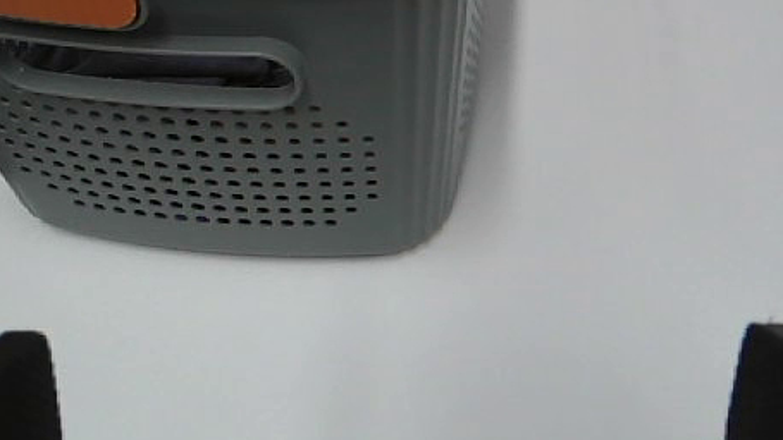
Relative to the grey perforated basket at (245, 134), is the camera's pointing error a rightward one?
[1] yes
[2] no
[1]

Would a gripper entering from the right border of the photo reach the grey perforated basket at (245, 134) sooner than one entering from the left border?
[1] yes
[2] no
[2]

